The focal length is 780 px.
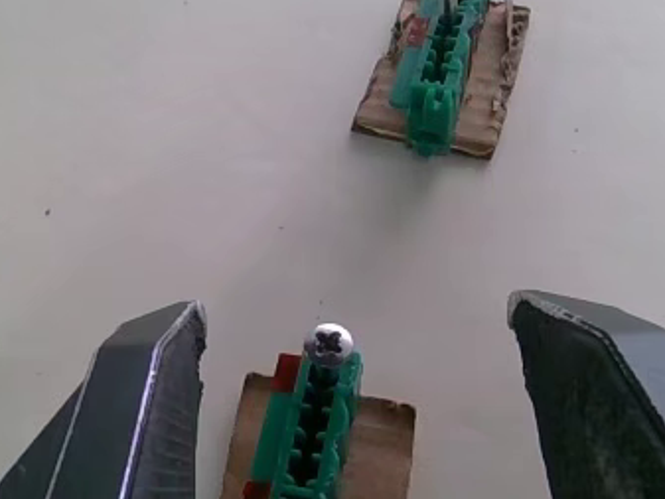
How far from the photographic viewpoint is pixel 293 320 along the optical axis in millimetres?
127

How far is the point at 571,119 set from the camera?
0.15 meters

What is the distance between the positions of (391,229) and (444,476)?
0.05 m

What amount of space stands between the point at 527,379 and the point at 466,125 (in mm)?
56

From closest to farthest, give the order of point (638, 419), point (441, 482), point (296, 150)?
point (638, 419) < point (441, 482) < point (296, 150)

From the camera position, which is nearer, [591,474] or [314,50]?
[591,474]

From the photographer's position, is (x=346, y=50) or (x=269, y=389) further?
(x=346, y=50)

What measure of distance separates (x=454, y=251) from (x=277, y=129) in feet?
0.14

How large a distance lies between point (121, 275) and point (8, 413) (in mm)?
30

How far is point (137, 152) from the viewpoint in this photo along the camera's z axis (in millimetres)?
151

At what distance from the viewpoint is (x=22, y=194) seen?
0.484 ft

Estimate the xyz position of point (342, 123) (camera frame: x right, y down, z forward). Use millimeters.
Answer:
(2, -24, 152)

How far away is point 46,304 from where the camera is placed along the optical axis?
0.13 m

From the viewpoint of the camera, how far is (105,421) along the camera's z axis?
0.07 meters

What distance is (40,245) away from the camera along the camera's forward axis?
0.461 ft

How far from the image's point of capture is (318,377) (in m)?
0.11

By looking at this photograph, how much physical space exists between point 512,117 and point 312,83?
0.131ft

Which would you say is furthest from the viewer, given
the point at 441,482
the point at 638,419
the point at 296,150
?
the point at 296,150

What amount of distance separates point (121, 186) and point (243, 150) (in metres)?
0.03

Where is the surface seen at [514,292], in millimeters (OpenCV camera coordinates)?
(27, 7, 120)

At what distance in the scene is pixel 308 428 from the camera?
106mm

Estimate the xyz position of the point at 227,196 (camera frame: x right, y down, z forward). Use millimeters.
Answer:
(-20, -10, 144)

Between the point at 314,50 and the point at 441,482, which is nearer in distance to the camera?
the point at 441,482
